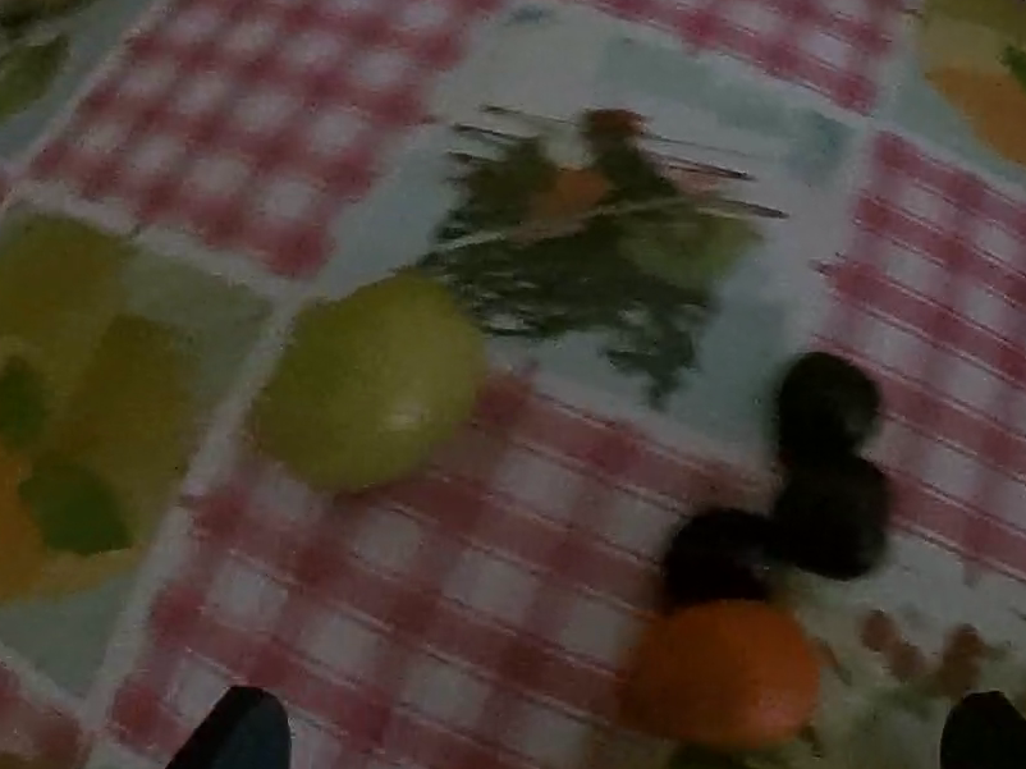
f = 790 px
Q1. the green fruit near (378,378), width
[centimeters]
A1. 5.0 centimeters

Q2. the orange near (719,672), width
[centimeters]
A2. 4.0 centimeters

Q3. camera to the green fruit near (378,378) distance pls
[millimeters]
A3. 151 millimeters

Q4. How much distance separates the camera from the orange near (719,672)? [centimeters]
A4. 14.4 centimeters

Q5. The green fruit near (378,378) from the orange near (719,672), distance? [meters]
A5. 0.088 meters

